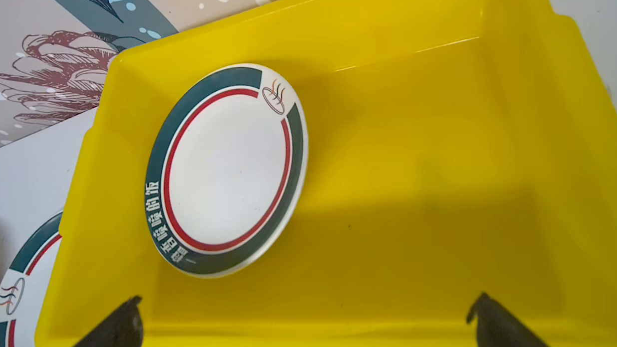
Which half of the photo should I crop off to keep the part of the yellow plastic bin at (x=466, y=191), right or left?
left

In photo terms, if a rope tied to the yellow plastic bin at (x=466, y=191) is pulled rightwards, does the yellow plastic bin at (x=466, y=191) move away from the centre or toward the centre?
away from the centre

